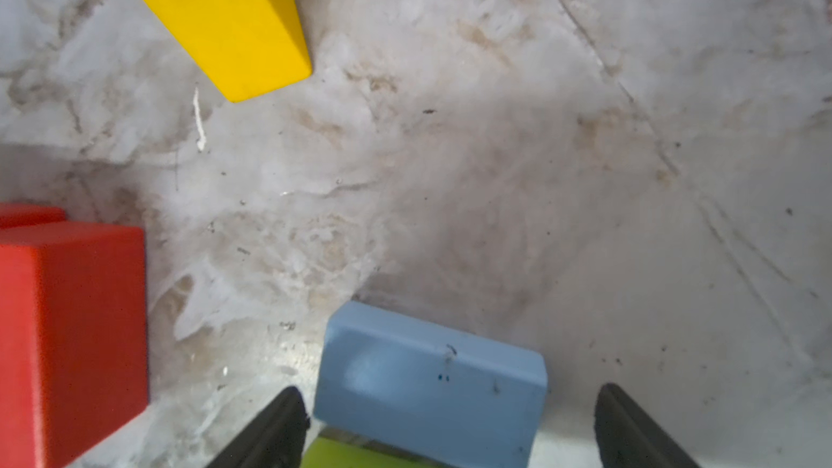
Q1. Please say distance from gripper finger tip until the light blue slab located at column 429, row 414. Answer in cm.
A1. Approximately 0.8 cm.

